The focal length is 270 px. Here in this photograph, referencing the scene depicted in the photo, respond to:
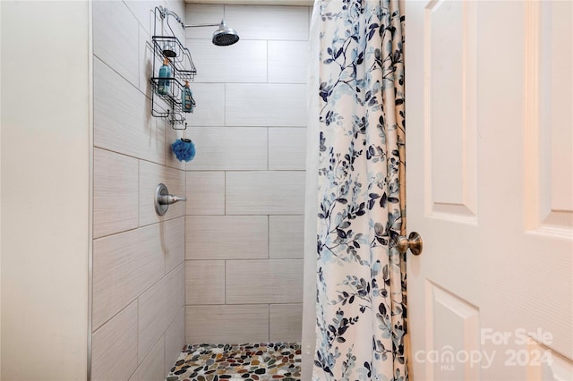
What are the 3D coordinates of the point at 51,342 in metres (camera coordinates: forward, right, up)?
(0.76, -0.65, -0.42)

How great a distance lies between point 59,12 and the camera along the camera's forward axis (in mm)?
753

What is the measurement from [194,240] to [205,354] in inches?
26.3

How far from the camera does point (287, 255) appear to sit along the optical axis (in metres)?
1.71

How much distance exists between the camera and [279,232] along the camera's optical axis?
171 cm

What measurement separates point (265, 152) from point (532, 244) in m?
1.41

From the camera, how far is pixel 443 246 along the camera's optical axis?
2.21 ft

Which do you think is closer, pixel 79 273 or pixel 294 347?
pixel 79 273

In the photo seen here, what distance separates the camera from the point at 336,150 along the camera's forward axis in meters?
0.90

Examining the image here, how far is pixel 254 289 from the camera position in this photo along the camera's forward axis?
66.7 inches

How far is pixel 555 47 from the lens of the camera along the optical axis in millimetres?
413

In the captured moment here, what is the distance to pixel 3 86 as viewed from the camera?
74cm

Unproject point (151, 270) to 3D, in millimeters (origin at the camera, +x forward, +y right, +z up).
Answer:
(1208, -599, -356)

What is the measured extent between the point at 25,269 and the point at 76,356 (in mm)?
281

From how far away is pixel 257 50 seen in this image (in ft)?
5.59

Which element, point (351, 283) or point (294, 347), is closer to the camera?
point (351, 283)

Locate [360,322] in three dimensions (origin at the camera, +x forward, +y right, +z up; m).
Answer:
(0.89, 0.24, -0.43)

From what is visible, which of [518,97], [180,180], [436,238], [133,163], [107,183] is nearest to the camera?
[518,97]

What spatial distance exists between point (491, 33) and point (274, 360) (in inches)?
66.4

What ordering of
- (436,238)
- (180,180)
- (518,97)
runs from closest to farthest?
(518,97) < (436,238) < (180,180)

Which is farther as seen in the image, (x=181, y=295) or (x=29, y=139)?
(x=181, y=295)

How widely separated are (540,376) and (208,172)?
5.23 feet

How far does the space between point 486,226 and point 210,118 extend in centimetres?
153
